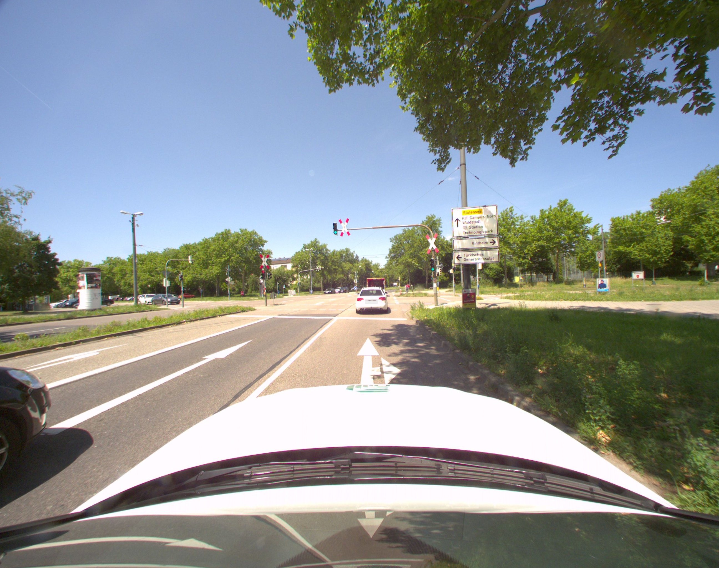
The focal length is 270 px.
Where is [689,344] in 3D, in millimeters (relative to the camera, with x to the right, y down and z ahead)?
(6595, 1232, 5455)

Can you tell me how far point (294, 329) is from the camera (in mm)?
9718

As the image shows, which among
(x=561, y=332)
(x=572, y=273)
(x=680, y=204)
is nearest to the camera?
(x=561, y=332)

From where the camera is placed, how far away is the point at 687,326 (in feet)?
25.0

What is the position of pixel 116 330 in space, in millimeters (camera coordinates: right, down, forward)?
(-8813, 1686, 9575)

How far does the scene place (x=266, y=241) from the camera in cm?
6548

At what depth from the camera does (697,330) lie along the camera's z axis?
22.3 feet

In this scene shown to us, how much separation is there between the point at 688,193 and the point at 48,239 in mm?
83906

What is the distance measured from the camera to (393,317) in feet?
41.8

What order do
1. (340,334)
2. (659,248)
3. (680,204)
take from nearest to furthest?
(340,334), (659,248), (680,204)

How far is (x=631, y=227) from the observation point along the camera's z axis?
42263 millimetres

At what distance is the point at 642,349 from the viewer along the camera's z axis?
4.90 m

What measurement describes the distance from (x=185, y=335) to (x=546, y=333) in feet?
35.0

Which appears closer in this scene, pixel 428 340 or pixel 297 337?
pixel 428 340

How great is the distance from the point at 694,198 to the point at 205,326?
5912cm

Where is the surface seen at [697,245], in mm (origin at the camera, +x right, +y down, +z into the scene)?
(29621, -3262, 23904)

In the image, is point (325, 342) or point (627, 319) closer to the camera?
point (325, 342)

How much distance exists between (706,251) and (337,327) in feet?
111

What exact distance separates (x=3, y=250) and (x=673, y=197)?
82256mm

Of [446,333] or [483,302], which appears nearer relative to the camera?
[446,333]

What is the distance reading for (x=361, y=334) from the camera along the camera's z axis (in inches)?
329

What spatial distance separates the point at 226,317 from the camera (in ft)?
48.4

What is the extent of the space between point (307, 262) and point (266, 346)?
230ft
